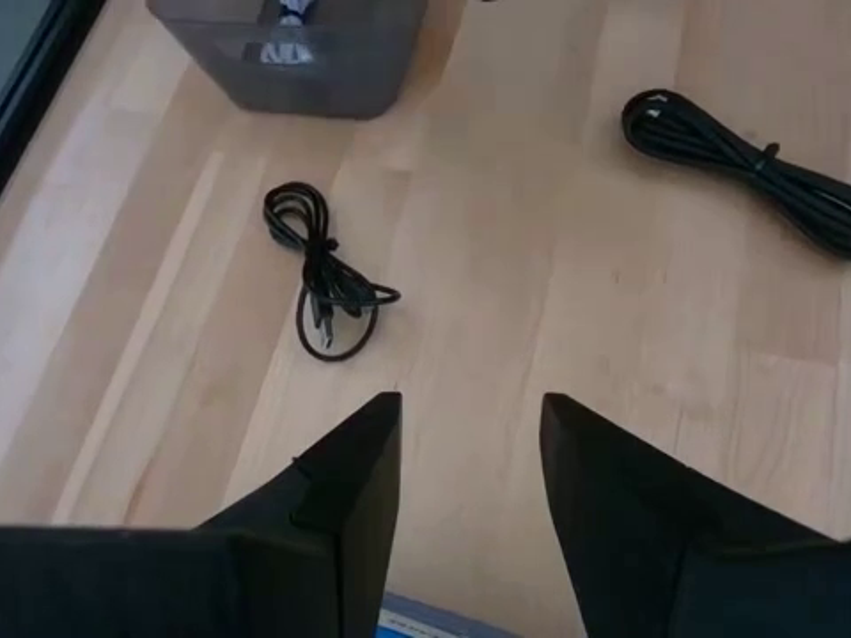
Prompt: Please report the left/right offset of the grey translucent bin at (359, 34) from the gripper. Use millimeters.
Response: Left 43 mm.

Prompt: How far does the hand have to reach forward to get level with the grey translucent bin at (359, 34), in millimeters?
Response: 260 mm.

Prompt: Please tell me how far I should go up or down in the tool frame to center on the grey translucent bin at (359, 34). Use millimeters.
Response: Up 99 mm.

